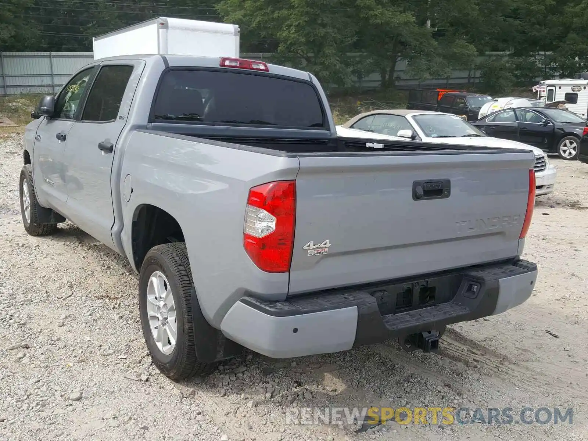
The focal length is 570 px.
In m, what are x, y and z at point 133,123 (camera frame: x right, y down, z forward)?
(-1.13, -0.68, 4.01)

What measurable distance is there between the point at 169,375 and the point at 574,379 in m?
2.66

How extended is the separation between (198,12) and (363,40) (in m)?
14.1

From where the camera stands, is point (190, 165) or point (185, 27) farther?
point (185, 27)

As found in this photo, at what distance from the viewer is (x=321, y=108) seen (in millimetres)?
5094

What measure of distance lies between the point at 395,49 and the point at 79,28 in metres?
22.9

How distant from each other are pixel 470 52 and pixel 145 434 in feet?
125

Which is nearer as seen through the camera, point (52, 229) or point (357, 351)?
point (357, 351)

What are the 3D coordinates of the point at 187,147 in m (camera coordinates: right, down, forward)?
(-0.61, -0.42, 3.24)

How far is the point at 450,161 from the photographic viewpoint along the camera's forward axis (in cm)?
309

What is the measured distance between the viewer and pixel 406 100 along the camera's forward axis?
36938mm

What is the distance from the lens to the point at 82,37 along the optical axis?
1629 inches

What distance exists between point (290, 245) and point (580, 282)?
419 cm

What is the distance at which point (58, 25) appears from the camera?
41125mm

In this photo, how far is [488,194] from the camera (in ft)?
10.8

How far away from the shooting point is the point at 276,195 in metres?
2.63

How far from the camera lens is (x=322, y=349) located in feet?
9.14

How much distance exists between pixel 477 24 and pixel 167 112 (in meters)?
43.2

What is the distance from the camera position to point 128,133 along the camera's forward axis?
13.0 feet

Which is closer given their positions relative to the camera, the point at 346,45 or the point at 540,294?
the point at 540,294

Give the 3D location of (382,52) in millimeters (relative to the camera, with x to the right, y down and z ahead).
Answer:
(5916, -11231, 38000)

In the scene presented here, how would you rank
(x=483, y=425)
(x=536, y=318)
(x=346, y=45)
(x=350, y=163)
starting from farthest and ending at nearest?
(x=346, y=45) > (x=536, y=318) > (x=483, y=425) > (x=350, y=163)

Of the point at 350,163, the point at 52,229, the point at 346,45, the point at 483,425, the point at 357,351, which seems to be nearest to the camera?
the point at 350,163
